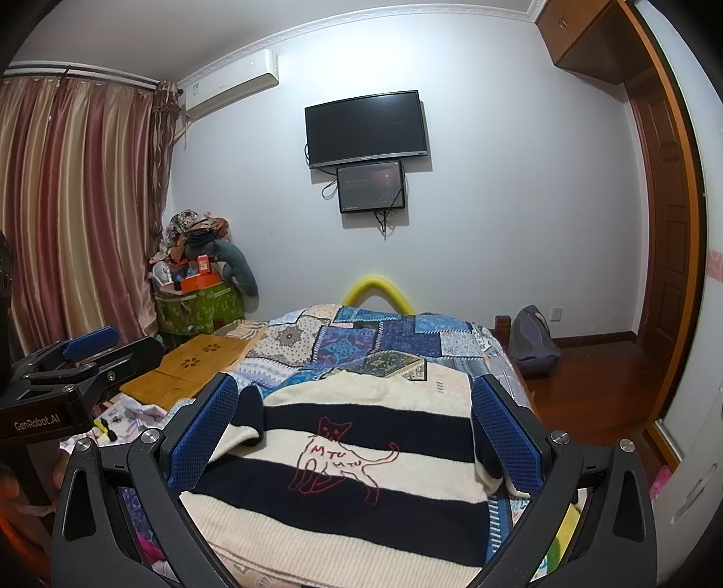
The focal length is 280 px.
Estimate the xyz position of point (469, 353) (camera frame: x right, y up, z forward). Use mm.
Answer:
(339, -157, 754)

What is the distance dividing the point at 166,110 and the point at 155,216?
966mm

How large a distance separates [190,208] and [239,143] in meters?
0.69

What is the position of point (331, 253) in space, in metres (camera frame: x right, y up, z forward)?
(-0.139, 0.299, 1.780)

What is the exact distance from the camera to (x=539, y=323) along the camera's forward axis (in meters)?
1.41

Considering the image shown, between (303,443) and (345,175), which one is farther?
(345,175)

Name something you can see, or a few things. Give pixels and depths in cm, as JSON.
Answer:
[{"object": "grey bag", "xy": [533, 339], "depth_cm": 132.8}]

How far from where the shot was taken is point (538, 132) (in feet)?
4.06

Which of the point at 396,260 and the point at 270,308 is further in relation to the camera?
the point at 270,308

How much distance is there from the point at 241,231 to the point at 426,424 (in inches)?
73.49

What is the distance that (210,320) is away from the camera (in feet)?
5.34

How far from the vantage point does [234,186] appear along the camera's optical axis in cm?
180.2

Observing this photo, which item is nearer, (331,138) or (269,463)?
(269,463)

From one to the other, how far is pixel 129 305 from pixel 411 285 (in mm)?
1911

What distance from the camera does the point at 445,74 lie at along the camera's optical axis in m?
1.26

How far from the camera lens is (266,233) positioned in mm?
1842

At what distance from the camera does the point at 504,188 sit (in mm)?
1416

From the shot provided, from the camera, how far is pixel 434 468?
0.34 m
